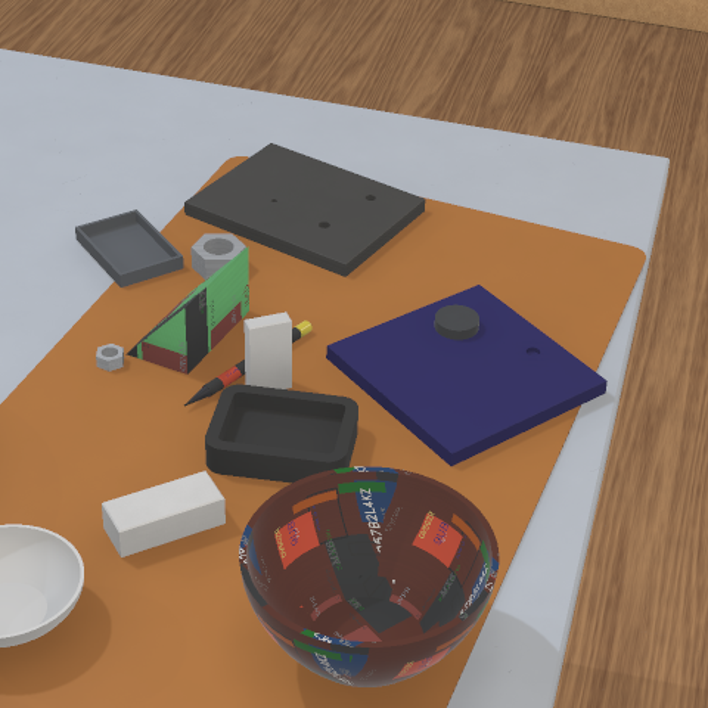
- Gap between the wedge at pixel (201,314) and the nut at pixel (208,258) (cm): 1.7
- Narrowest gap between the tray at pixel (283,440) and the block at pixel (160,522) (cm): 2.0
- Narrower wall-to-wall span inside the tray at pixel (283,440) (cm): 4.7
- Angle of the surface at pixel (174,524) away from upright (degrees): 0
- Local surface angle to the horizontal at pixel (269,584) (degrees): 62
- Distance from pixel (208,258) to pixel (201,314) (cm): 9.1
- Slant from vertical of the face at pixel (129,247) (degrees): 90
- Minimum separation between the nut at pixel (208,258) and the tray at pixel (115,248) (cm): 0.6
